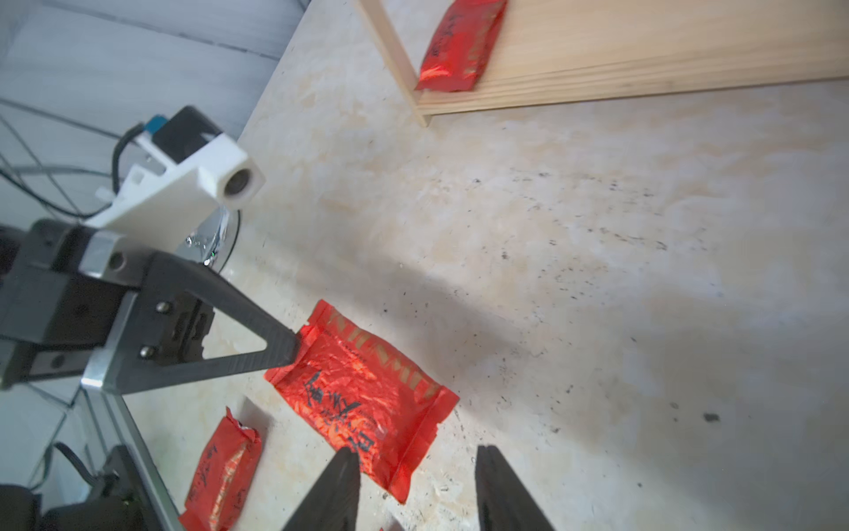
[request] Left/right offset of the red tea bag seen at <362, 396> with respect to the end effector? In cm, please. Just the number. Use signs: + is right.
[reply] -2.7
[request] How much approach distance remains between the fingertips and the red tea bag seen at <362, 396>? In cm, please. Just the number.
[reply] 4.0
